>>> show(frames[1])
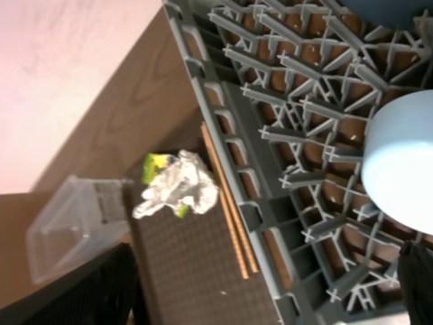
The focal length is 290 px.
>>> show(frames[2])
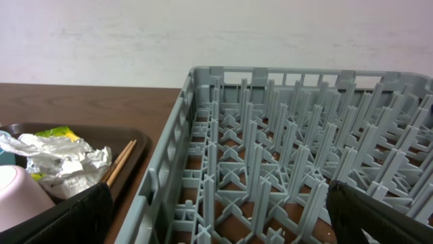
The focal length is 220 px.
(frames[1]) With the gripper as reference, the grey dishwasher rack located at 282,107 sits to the right.
